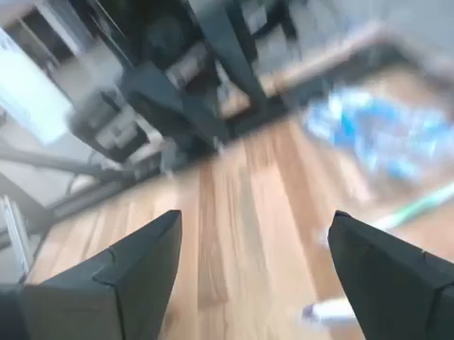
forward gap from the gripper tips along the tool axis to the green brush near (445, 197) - 6.7 in.
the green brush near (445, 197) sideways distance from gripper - Right by 7.8 in.
